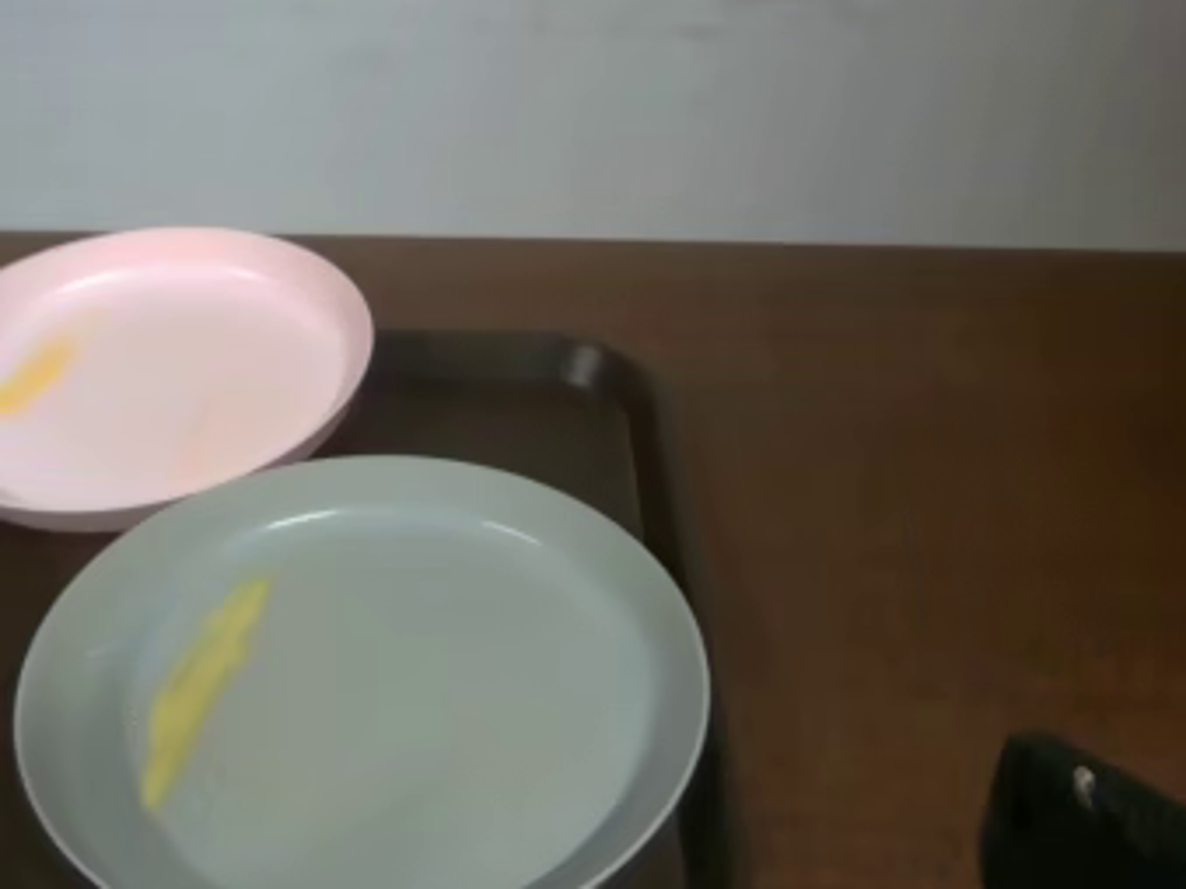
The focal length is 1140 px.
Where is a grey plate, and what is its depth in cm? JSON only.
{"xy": [442, 757], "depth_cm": 30.9}
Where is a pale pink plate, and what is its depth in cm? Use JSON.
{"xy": [141, 369], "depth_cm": 47.5}
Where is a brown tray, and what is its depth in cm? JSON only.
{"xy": [523, 404], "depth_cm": 47.1}
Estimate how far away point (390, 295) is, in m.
0.568
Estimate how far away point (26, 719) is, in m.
0.301
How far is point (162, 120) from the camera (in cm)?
61.1
